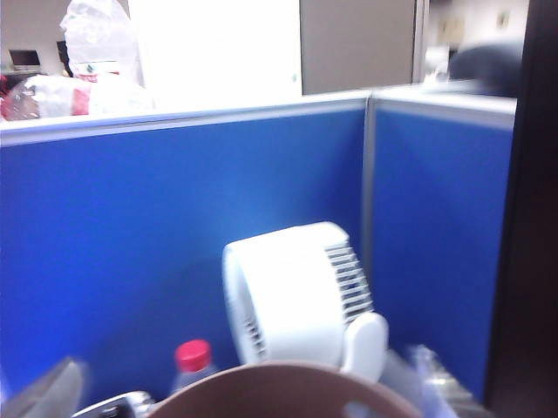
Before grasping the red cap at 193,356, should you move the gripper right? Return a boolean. False
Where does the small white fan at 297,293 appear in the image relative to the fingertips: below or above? Above.
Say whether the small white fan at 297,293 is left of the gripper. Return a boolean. False
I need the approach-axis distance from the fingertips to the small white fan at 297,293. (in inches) About 10.8 inches.
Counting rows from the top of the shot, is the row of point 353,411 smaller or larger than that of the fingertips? Larger.
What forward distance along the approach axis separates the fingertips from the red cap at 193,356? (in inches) About 8.4 inches.
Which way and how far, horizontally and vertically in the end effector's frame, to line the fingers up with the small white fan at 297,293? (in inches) Right: 0.7 inches, down: 9.5 inches.
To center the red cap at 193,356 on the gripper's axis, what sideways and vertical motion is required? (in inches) Left: 3.6 inches, down: 10.8 inches.
